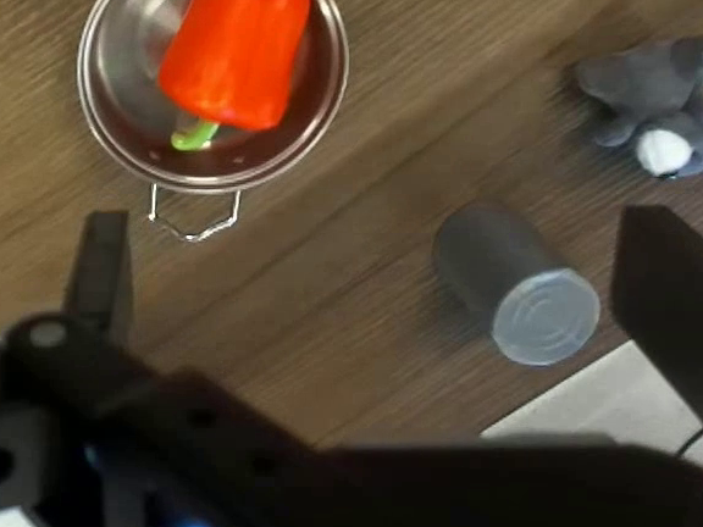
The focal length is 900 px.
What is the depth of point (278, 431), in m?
0.090
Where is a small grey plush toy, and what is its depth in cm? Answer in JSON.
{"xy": [656, 96], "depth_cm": 36.0}
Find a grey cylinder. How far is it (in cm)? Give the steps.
Pixel: (515, 284)
Opposite edges: (445, 219), (579, 351)
Apparent size = √((579 - 445)² + (351 - 219)²) = 188 px
True size ≈ 7.6 cm
Distance = focal length · true size / apparent size = 900 · 7.6 / 188 = 36.4 cm
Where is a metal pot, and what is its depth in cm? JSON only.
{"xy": [131, 61], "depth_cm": 34.4}
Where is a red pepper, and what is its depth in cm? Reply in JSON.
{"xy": [236, 48], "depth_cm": 31.7}
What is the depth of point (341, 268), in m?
0.398
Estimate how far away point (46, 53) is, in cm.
34.3
